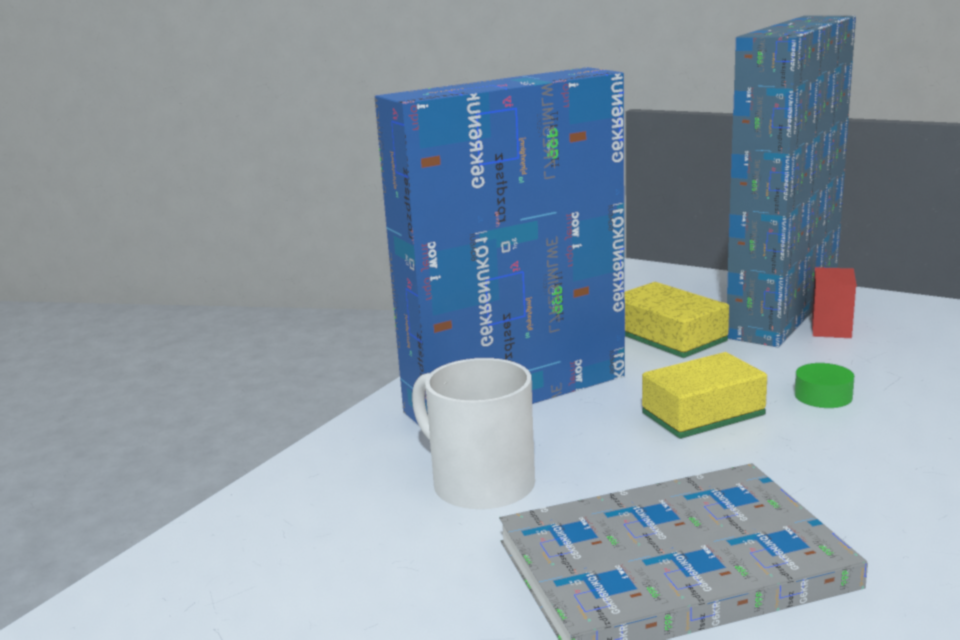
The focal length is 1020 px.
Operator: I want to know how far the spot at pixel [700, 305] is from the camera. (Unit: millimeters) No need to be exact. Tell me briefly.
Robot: The camera is 1027mm from the spot at pixel [700, 305].
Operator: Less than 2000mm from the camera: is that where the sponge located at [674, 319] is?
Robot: yep
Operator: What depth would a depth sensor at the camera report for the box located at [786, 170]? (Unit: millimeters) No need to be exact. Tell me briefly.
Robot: I'd estimate 953mm.
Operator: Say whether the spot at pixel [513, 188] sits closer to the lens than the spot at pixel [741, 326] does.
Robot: yep
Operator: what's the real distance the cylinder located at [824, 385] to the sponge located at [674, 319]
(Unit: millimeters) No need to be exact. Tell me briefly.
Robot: Around 170mm, point to point.
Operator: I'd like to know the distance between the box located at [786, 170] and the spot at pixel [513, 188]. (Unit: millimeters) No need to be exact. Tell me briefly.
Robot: Around 281mm, point to point.
